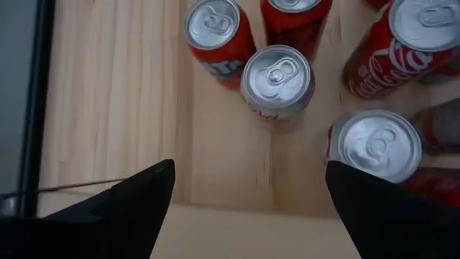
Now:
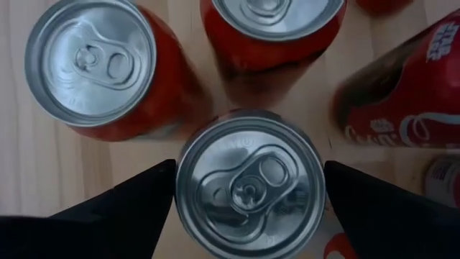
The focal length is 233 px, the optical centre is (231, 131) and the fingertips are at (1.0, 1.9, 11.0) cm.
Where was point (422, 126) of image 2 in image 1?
[376, 61]
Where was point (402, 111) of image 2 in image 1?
[367, 55]
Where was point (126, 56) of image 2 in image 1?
[226, 21]
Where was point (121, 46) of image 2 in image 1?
[225, 17]
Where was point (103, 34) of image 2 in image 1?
[217, 12]
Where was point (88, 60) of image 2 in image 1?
[210, 22]
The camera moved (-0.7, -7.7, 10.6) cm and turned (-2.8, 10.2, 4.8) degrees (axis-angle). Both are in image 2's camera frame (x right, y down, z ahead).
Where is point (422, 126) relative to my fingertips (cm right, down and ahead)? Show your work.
In image 1: (376, 61)
Lens distortion: small
With the camera's turn undone = (376, 61) rotated by (2.8, -10.2, -4.8) degrees = (319, 45)
Parallax in x = 319 - 422 = -103 px
Pixels from centre = 319 - 231 = 88 px
Depth = (focal length * move right - pixels from centre * move ahead) / parallax = (233 * (-0.7) - 88 * 10.6) / (-103) = (-163.1 - 932.8) / (-103) = -1095.9 / (-103) = 10.6 cm
Right of the camera = (x - centre x) * depth / focal length = (422 - 231) * 10.6 / 233 = 8.7 cm
Down from the camera = (y - centre y) * depth / focal length = (126 - 131) * 10.6 / 233 = -0.2 cm
Offset = (right, down, depth) - fingertips = (8.7, -0.2, 10.6) - (1.0, 1.9, 11.0) = (7.7, -2.1, -0.4) cm
Between the fingers? no
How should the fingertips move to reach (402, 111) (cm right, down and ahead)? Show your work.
In image 1: (367, 55)
Lens distortion: small
With the camera's turn undone = (367, 55) rotated by (2.8, -10.2, -4.8) degrees = (311, 40)
Parallax in x = 311 - 402 = -91 px
Pixels from centre = 311 - 231 = 80 px
Depth = (focal length * move right - pixels from centre * move ahead) / parallax = (233 * (-0.7) - 80 * 10.6) / (-91) = (-163.1 - 848) / (-91) = -1011.1 / (-91) = 11.1 cm
Right of the camera ~ 8.3 cm
Down from the camera ~ -0.9 cm
Offset = (right, down, depth) - fingertips = (8.3, -0.9, 11.1) - (1.0, 1.9, 11.0) = (7.3, -2.8, 0.1) cm
Between the fingers? no
